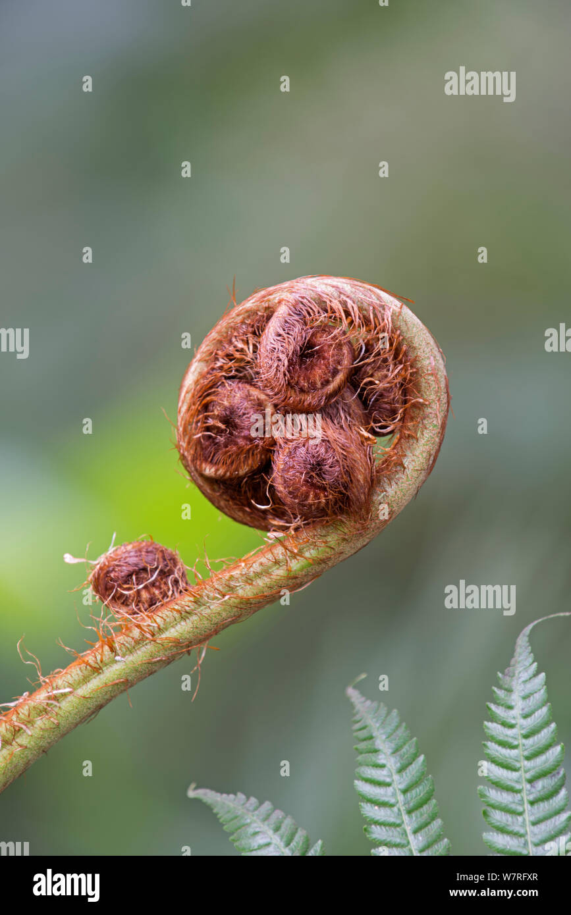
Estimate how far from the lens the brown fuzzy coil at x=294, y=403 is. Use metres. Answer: Depth: 0.203 metres.
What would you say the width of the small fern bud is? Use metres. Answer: I'd say 0.019 metres.
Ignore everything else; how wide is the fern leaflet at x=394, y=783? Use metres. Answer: About 0.014 metres across.
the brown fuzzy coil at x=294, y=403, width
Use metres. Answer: 0.050 metres
